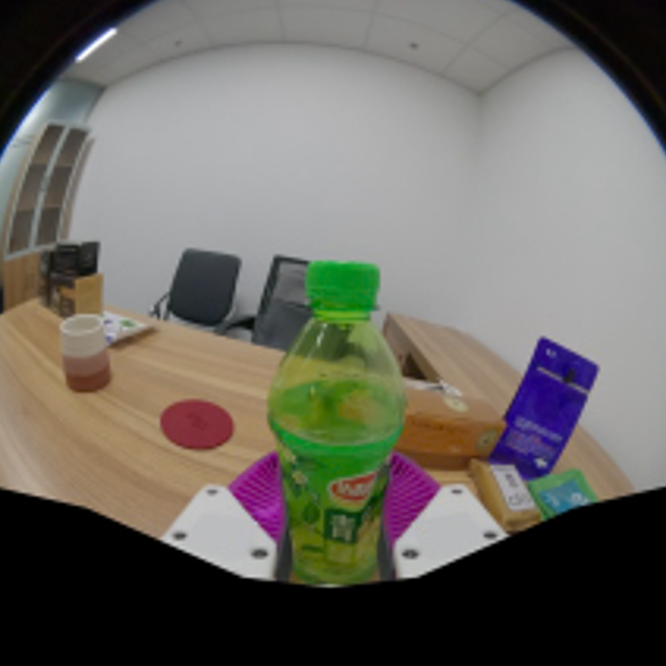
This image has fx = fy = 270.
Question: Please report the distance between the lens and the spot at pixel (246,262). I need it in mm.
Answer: 1516 mm from the camera.

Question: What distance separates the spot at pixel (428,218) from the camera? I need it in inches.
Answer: That's 58.2 in.

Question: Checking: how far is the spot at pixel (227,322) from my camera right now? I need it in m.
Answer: I'd say 1.093 m.

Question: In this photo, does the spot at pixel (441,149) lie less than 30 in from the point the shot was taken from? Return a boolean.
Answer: False

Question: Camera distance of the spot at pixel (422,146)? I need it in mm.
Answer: 1348 mm, roughly.

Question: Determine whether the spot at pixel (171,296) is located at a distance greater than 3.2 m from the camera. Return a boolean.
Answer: False

